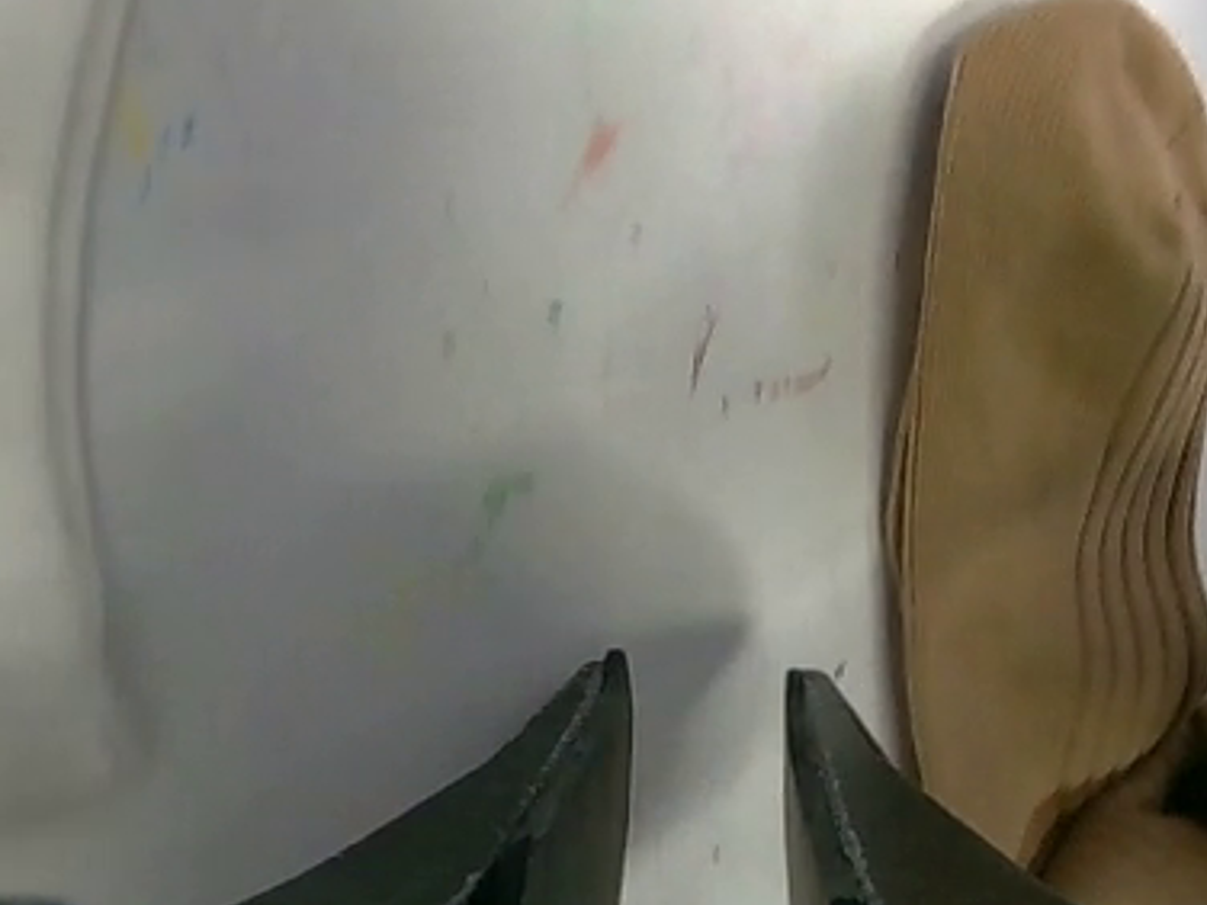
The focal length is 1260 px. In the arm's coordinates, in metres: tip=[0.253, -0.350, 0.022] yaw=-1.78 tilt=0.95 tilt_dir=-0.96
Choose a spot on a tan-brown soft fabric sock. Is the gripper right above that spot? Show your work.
Tan-brown soft fabric sock: at (1073, 287)
Where the gripper would land: (646, 670)
Error right in the picture ≈ 0.068 m
Error up in the picture ≈ 0.046 m
Picture right, in the arm's axes = (cos(yaw), sin(yaw)) = (cos(-1.78), sin(-1.78)) = (-0.208, -0.978)
Picture up, in the arm's axes = (-sin(yaw), cos(yaw)) = (0.978, -0.208)
Move = error right × picture right + error up × picture up = 0.068 × (-0.208, -0.978) + 0.046 × (0.978, -0.208) = (0.031, -0.076) m
Goal = tip + move = (0.253, -0.350) + (0.031, -0.076) = (0.284, -0.426) m
Distance to move = √(0.031² + (-0.076)²) = 0.082 m
Lined up (within 0.02 m)? 0.082 ≥ 0.02, so no
